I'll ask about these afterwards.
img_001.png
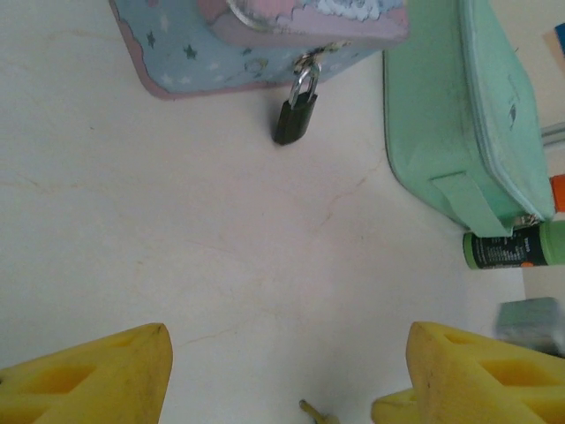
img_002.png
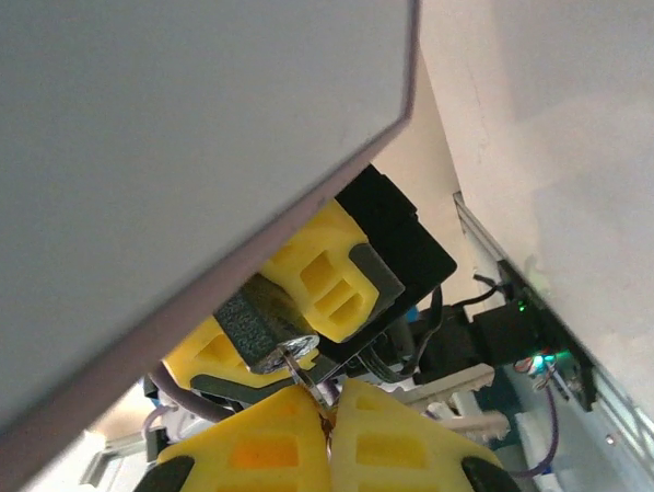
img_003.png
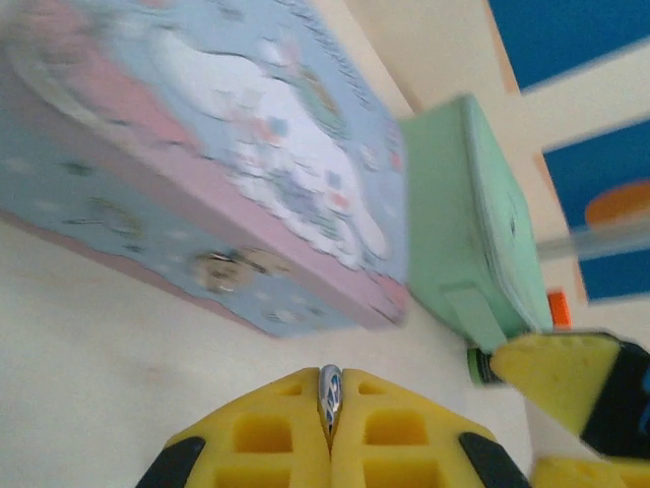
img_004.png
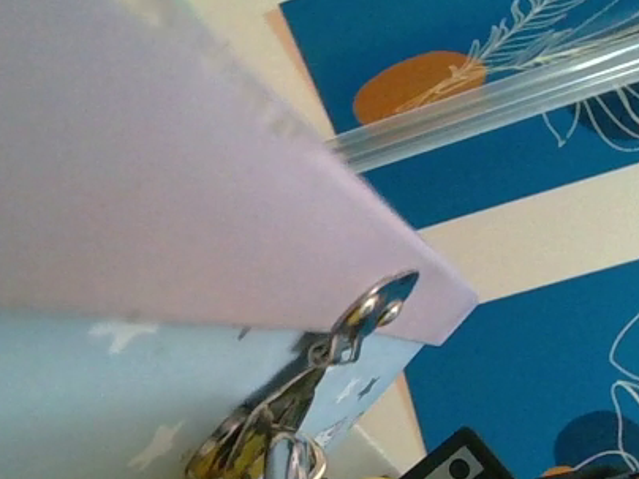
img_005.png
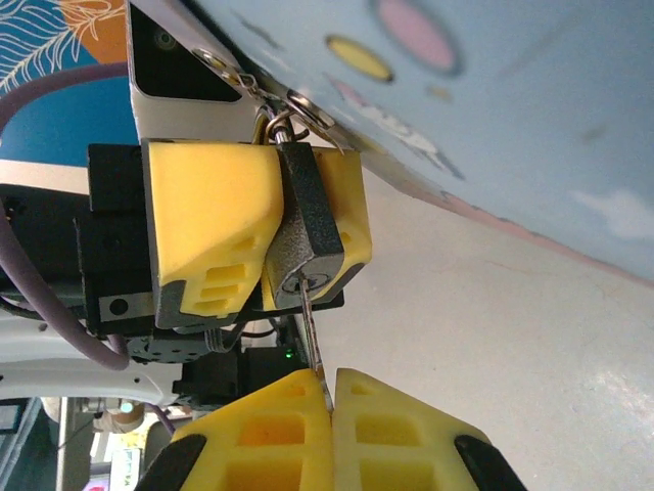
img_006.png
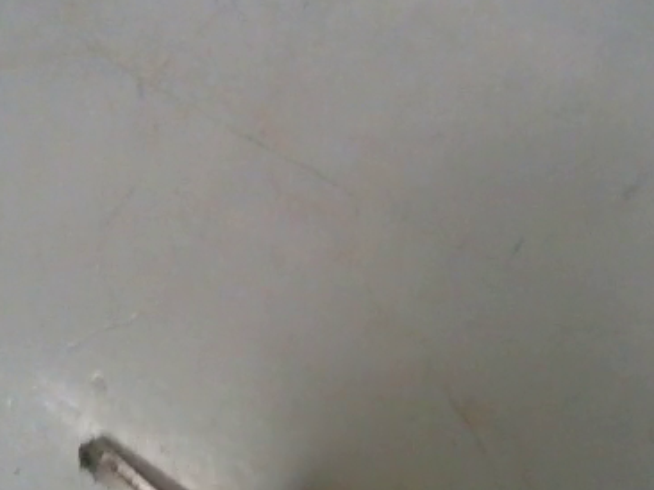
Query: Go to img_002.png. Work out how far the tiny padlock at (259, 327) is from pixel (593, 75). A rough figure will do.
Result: 22 centimeters
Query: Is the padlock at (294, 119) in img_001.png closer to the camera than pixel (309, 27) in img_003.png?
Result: no
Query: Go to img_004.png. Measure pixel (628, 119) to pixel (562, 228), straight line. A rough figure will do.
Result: 16 centimeters
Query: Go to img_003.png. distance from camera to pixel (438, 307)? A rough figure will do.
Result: 40 centimeters
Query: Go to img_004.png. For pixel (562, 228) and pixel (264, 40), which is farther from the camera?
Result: pixel (562, 228)
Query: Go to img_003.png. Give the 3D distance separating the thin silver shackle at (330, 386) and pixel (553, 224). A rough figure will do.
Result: 83 centimeters
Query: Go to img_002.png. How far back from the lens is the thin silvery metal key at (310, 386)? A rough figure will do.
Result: 9 centimeters
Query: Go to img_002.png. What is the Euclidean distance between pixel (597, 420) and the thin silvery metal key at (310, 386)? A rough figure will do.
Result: 42 centimeters
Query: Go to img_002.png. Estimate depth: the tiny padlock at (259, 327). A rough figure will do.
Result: 8 centimeters
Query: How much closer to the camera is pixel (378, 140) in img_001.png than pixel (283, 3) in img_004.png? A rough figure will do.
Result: 23 centimeters
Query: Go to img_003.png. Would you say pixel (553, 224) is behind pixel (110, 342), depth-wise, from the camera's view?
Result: yes
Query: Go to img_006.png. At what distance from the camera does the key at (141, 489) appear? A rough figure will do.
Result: 10 centimeters
